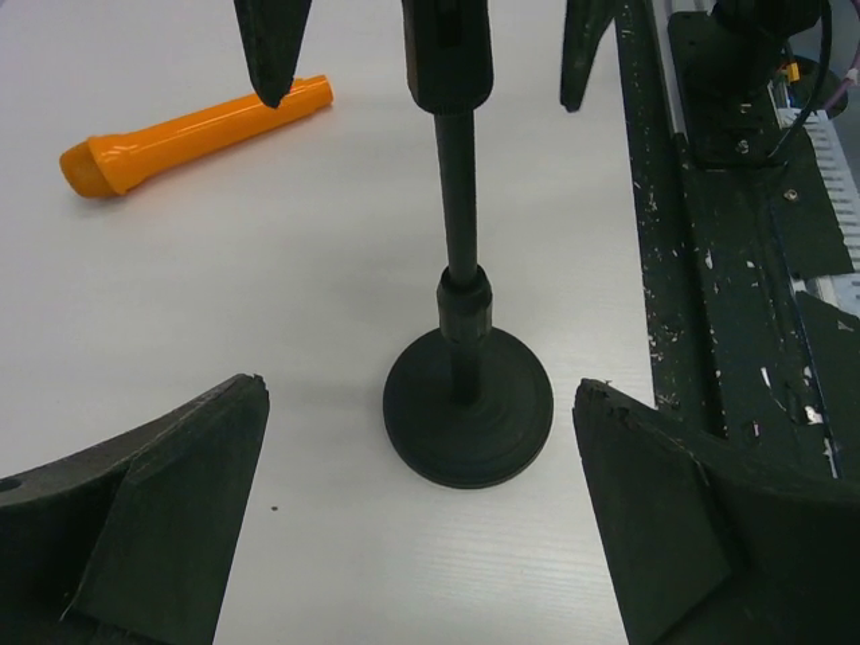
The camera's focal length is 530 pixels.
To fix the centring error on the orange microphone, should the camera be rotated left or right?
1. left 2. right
1
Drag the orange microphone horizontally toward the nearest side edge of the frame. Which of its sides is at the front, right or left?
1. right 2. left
2
